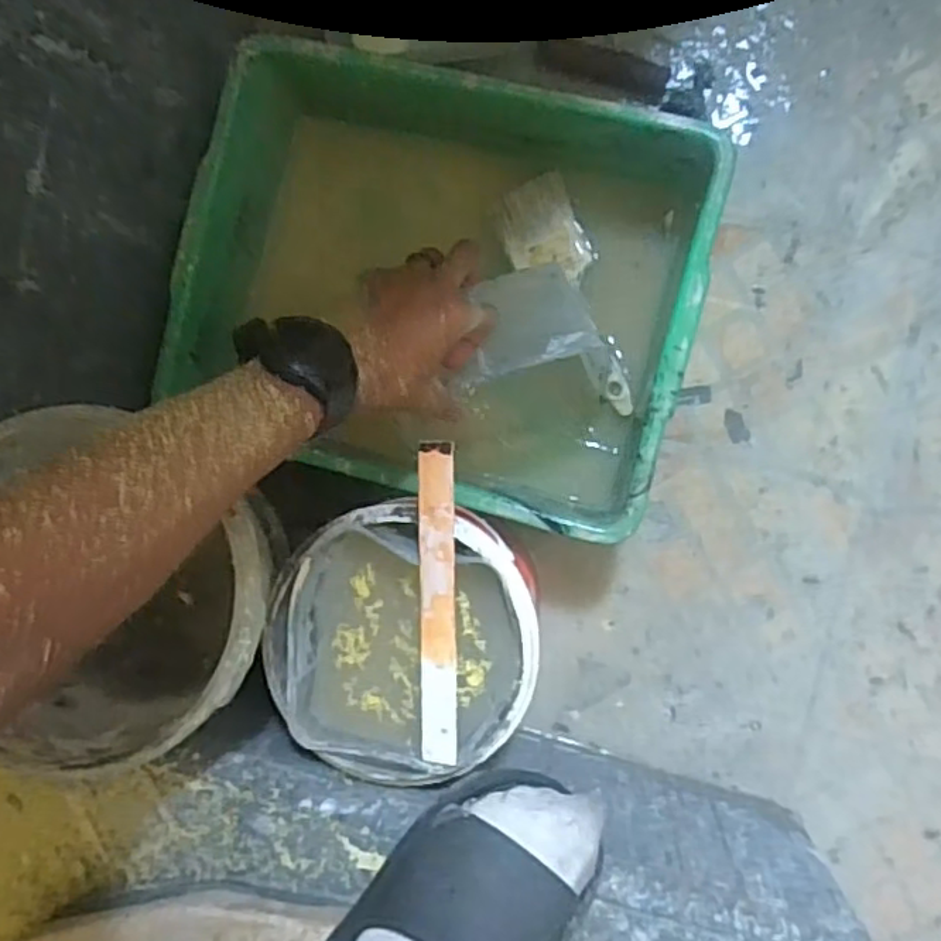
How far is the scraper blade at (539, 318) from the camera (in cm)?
56.2
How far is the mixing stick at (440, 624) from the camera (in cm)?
51.6
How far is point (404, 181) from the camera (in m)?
0.585
